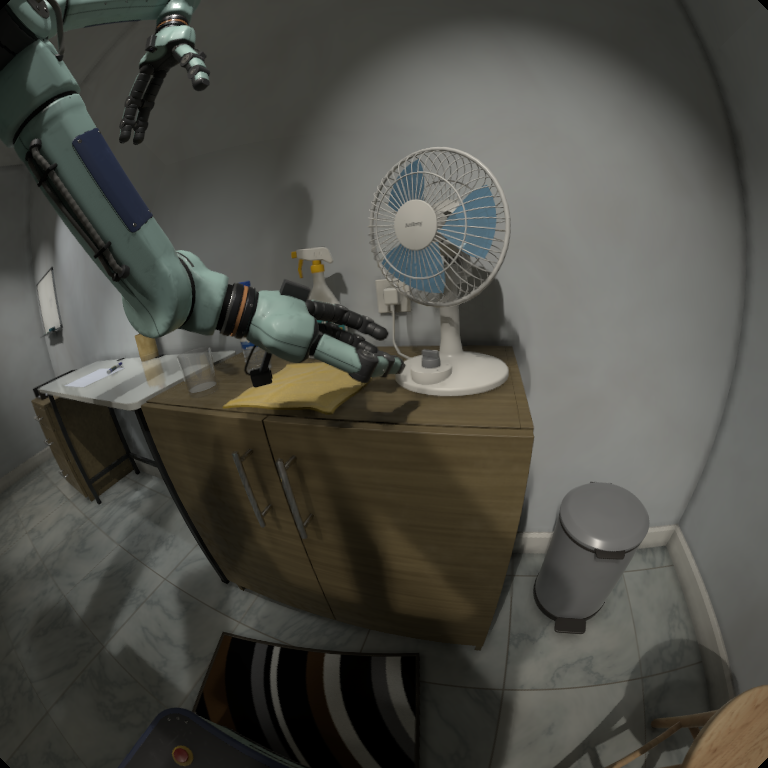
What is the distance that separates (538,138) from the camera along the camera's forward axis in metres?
0.522

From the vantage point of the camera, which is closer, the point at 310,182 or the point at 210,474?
the point at 210,474

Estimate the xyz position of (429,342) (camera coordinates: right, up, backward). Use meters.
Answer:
(0.113, 0.103, -0.790)

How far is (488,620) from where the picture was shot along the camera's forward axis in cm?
53.9

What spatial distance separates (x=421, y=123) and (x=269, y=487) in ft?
2.812

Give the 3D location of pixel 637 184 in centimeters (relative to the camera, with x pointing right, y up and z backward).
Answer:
(58.8, 46.3, -48.2)

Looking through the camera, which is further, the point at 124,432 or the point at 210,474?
the point at 124,432

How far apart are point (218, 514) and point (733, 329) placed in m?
1.432

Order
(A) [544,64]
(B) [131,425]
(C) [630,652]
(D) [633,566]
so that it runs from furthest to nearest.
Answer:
(B) [131,425], (D) [633,566], (C) [630,652], (A) [544,64]

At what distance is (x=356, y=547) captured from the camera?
542mm

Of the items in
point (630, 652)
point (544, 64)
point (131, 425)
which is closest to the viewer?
point (544, 64)

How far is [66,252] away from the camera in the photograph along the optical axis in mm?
1171

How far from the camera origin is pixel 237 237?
0.830m

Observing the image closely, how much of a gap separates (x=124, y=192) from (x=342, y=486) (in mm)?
478

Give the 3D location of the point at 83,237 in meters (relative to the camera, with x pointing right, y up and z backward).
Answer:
(-0.258, 0.126, -0.171)

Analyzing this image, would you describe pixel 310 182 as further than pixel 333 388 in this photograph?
Yes

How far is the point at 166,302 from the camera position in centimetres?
25.2

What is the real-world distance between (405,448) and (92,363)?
1914 mm

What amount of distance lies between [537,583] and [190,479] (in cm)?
99.6

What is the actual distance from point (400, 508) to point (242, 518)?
389 millimetres

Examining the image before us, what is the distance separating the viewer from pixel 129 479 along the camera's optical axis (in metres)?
1.496

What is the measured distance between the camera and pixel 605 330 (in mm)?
642

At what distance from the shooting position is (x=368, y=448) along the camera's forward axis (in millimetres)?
444
